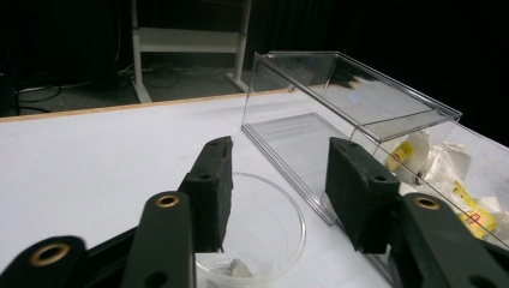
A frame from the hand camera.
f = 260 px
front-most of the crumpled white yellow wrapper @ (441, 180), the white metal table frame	the crumpled white yellow wrapper
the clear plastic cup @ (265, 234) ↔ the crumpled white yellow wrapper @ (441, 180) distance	17.9 cm
